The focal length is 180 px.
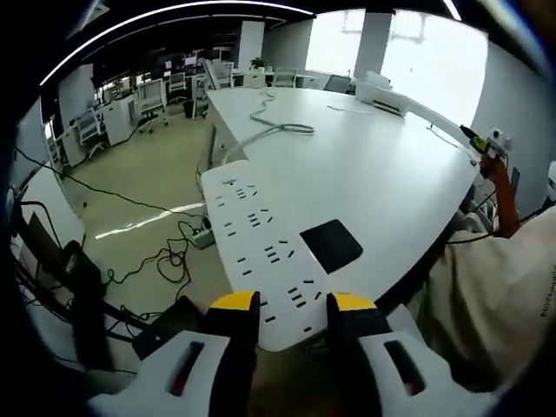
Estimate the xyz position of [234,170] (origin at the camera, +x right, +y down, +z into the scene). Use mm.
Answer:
(-73, -50, 227)

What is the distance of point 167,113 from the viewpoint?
9.786 feet

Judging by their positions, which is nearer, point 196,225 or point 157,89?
point 196,225

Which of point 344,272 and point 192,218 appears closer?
point 344,272

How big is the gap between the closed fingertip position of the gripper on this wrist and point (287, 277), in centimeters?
1.0

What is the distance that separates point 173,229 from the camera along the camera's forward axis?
100.4cm

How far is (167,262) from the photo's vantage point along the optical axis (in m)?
0.837

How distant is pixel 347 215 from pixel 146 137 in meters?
3.156

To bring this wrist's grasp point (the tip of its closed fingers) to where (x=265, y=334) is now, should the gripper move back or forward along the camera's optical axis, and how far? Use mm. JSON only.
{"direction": "back", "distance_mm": 22}

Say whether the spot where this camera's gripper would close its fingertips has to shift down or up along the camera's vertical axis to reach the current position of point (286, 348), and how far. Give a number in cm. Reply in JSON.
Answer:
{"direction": "down", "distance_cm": 4.3}

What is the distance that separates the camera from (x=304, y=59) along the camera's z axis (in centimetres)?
349.7

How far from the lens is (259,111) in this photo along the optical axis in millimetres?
484

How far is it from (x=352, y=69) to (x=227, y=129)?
3.760 meters

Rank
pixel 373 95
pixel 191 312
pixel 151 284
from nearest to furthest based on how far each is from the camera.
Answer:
1. pixel 191 312
2. pixel 151 284
3. pixel 373 95

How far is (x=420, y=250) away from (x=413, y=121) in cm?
138.9

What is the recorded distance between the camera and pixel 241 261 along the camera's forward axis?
0.143m

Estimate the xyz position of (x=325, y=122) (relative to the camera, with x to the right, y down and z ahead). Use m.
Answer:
(0.100, -0.245, 0.476)

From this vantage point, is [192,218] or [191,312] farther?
[192,218]

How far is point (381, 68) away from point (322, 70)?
1.622 metres

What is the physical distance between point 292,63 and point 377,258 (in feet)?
17.941

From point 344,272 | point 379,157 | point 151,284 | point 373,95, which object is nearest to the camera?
point 344,272

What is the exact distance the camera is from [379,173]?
298 mm

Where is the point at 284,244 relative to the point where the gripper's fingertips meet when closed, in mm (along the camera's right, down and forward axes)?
(-2, -20, 31)

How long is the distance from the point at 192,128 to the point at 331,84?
91.99 inches

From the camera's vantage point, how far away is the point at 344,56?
267.7 centimetres

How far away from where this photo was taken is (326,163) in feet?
0.954

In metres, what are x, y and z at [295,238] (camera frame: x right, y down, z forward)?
(0.005, 0.026, 0.160)
